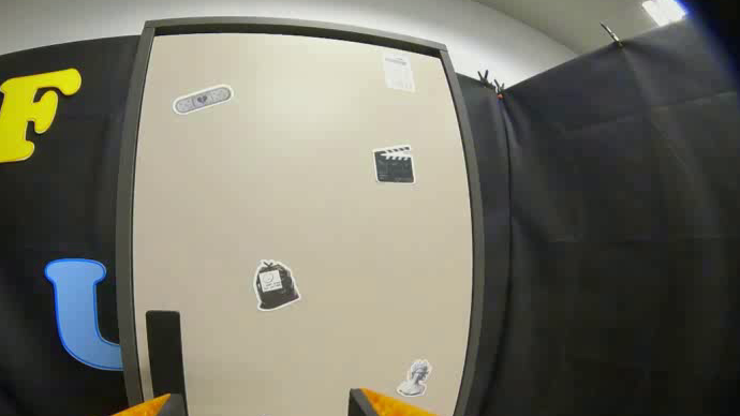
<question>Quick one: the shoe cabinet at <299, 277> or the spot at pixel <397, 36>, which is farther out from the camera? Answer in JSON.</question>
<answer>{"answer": "spot at pixel <397, 36>"}</answer>
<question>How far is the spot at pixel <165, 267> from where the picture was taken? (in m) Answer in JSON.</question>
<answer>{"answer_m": 0.237}</answer>
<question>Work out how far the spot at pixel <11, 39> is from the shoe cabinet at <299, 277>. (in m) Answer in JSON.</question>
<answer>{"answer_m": 1.212}</answer>
